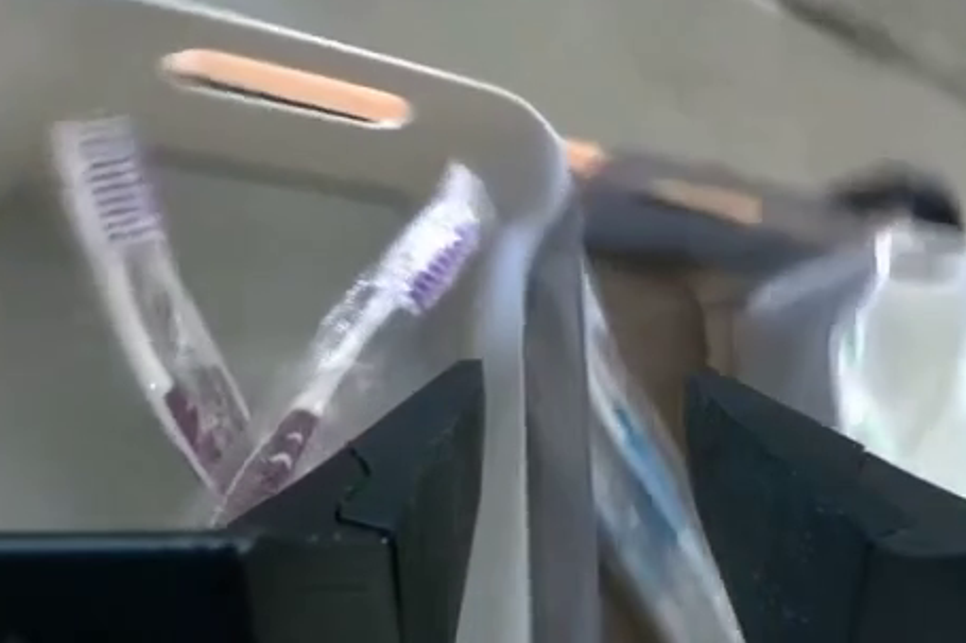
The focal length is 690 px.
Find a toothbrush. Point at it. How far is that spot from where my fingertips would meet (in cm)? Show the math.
Where the fingertips would meet: at (585, 392), depth ≈ 11.0 cm
Toothbrush: at (168, 346), depth ≈ 15.9 cm
Forward = object depth − fingertip depth = 15.9 − 11.0 = 4.9 cm
Right of the fingertips ≈ -9.2 cm
Down from the fingertips ≈ -0.2 cm
Distance = √(forward² + right² + down²) = √(4.9² + (-9.2)² + (-0.2)²) = 10.4 cm
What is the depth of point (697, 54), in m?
1.641
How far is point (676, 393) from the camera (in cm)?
28.7
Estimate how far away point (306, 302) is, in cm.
21.3
